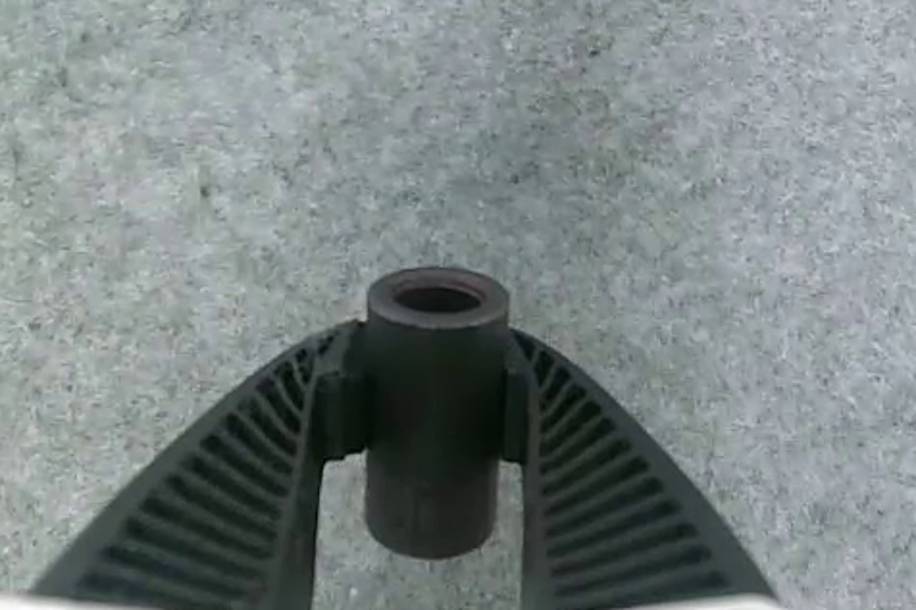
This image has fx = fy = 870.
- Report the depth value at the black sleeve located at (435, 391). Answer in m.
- 0.125m
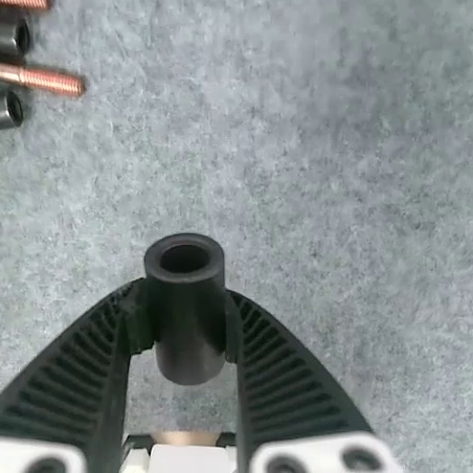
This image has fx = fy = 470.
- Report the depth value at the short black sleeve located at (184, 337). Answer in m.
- 0.122m
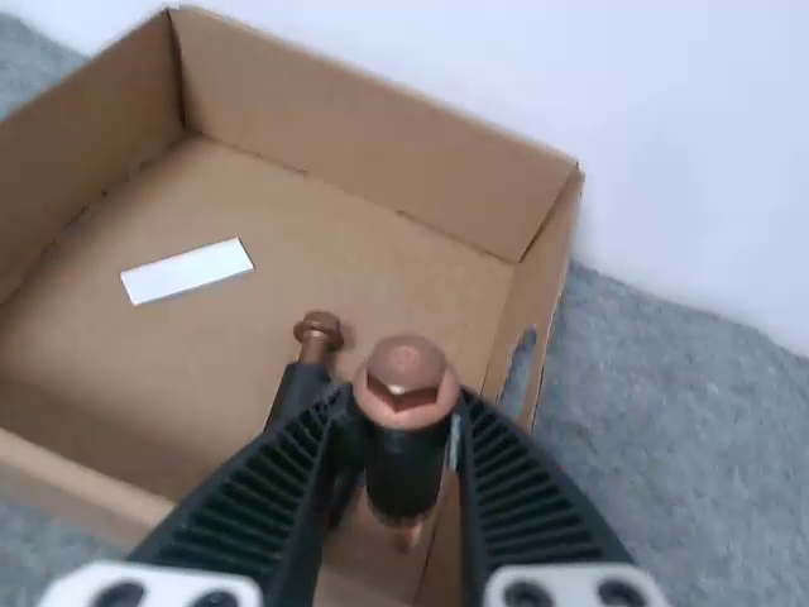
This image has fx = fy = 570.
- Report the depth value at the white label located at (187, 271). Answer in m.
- 0.240m
